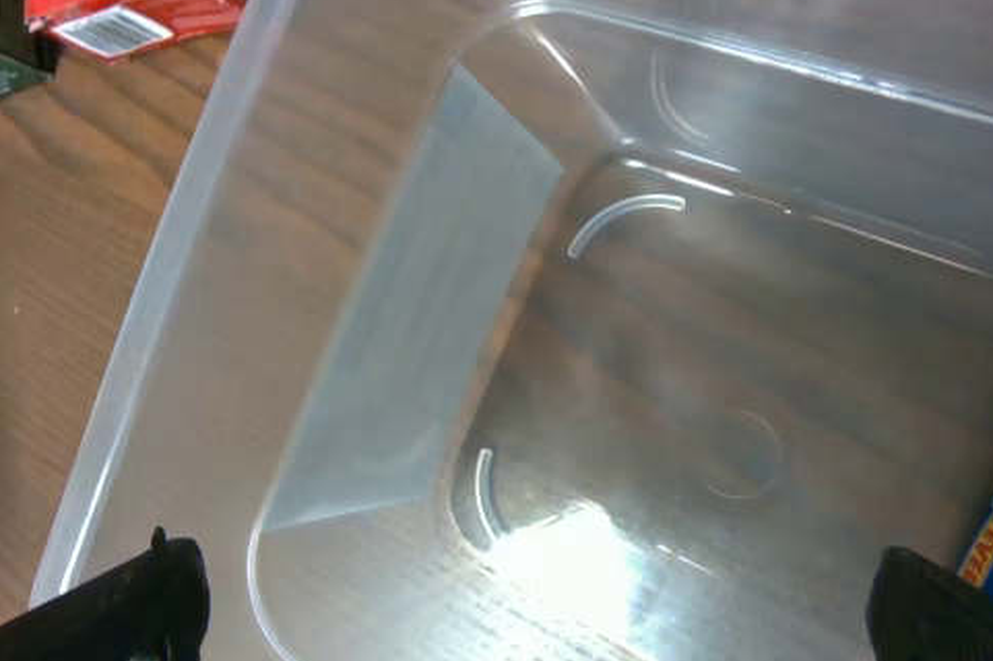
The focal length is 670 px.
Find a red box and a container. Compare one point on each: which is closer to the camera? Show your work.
Red box: at (118, 21), depth ≈ 19.5 cm
Container: at (636, 265), depth ≈ 16.4 cm
Compare the depths: 16.4 < 19.5
Closer to the camera: container
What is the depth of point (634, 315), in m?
0.164
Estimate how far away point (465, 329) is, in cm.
17.9
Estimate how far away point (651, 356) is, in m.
0.162
